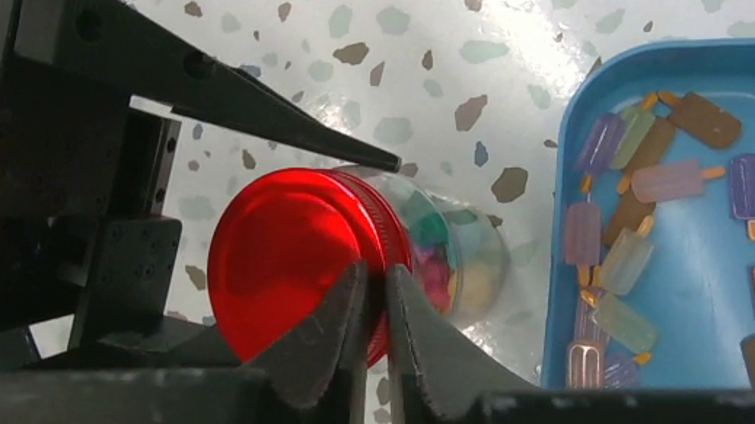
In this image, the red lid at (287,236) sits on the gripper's left.
